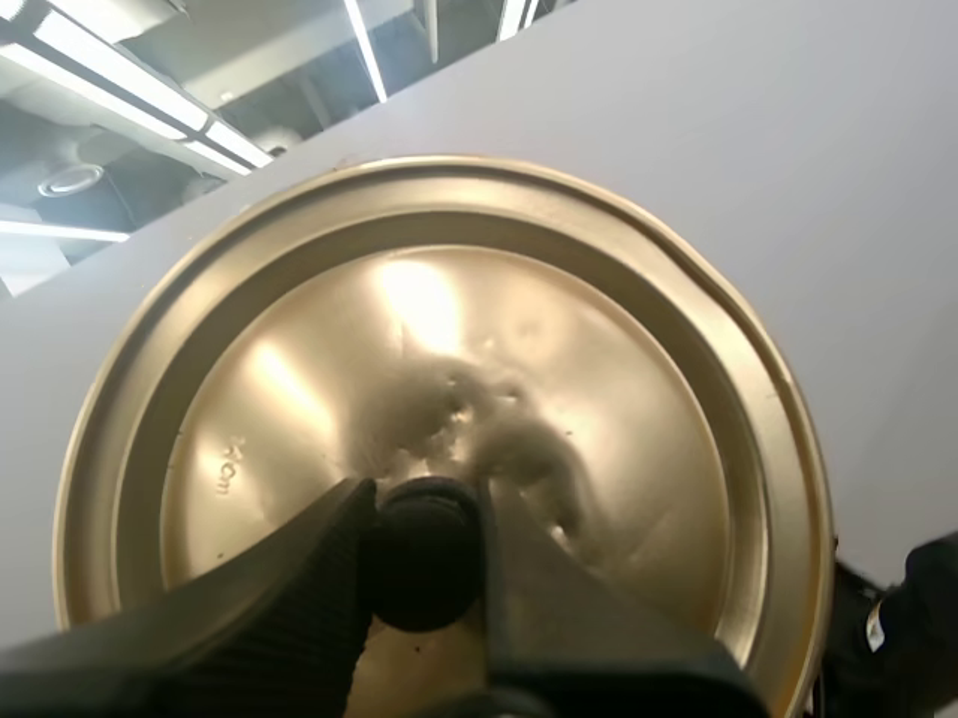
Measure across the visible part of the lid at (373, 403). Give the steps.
Actual size ≈ 16.4 cm
Edge pixels: (102, 369), (819, 460)
Size in the image = √((819 − 102)² + (460 − 369)²) = 723 px
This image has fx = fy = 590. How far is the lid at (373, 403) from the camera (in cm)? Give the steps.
Distance from the camera = focal length × actual size ÷ size in the image = 590 × 16.4 ÷ 723 = 13.4 cm
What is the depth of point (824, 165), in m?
0.49
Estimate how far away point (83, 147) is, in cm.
271.9
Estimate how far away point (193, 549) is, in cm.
14.2
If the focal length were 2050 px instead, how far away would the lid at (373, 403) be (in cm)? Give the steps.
Distance from the camera = focal length × actual size ÷ size in the image = 2050 × 16.4 ÷ 723 = 46.5 cm
